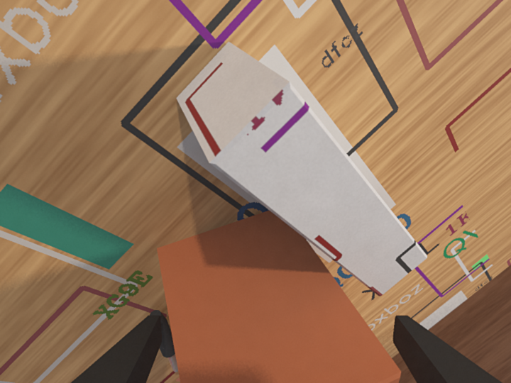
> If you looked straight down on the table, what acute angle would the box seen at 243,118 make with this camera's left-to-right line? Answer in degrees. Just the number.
49
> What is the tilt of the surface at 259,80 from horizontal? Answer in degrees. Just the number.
90
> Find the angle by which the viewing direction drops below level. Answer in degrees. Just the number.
51
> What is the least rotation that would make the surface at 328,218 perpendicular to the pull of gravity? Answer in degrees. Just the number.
0
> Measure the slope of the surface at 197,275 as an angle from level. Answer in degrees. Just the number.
90
